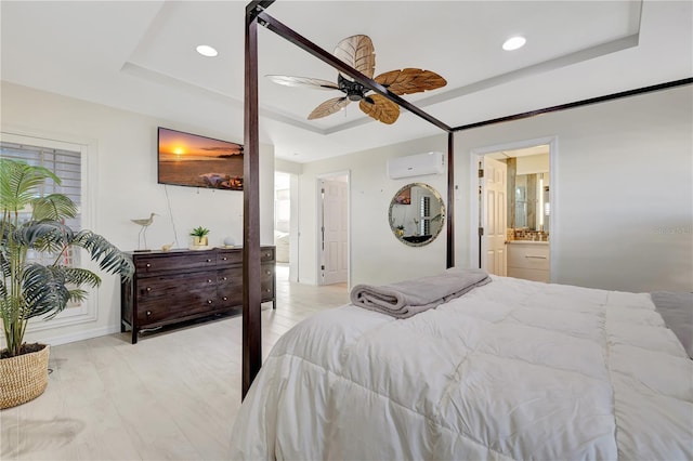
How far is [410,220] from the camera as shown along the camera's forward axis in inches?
185

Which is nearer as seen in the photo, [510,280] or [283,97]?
[510,280]

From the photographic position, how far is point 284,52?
2430mm

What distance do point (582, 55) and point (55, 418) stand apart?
14.1 ft

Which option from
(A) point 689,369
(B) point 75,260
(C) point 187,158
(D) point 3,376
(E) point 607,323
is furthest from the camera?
(C) point 187,158

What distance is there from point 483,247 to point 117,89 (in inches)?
171

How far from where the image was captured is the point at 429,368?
0.94m

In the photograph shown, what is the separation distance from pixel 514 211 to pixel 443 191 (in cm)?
189

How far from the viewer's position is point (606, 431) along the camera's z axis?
26.1 inches

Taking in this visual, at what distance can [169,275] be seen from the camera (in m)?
3.19

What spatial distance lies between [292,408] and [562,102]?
12.1ft

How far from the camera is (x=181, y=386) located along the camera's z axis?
2162mm

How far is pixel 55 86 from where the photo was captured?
2826 mm

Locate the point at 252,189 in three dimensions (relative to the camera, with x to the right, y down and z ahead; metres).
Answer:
(-0.40, -0.17, 1.33)

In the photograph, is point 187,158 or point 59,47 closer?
point 59,47

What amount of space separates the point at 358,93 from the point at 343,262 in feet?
15.1

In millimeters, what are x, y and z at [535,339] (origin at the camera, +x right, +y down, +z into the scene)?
(657, 379, 1086)

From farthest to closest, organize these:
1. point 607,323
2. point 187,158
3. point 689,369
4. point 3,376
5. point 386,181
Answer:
point 386,181 → point 187,158 → point 3,376 → point 607,323 → point 689,369

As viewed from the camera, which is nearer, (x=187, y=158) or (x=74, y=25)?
(x=74, y=25)

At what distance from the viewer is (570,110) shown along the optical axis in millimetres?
3330

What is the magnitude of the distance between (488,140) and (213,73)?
3174mm

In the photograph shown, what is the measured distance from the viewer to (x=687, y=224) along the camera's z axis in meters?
2.78

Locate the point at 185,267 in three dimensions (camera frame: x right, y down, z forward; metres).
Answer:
(-1.71, 0.40, 3.31)
